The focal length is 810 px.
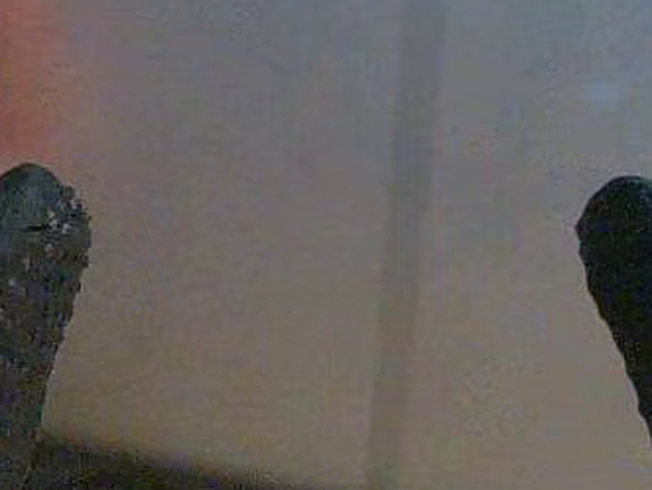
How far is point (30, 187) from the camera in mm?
89

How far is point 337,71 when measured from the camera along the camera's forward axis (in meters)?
0.43

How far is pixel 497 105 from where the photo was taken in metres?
0.43

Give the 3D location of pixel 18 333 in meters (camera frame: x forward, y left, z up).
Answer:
(0.079, 0.031, -0.009)

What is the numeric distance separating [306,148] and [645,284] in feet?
1.28

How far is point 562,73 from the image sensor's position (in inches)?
16.25

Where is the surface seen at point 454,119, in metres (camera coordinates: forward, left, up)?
(0.443, -0.070, 0.070)

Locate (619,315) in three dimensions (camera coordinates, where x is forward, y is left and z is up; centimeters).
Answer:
(9.8, -3.4, -0.8)

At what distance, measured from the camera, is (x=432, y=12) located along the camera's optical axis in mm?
401

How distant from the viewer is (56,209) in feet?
0.29

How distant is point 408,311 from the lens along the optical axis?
21.80 inches

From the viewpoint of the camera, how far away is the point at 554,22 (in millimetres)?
394

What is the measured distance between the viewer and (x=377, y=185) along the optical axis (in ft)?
1.59
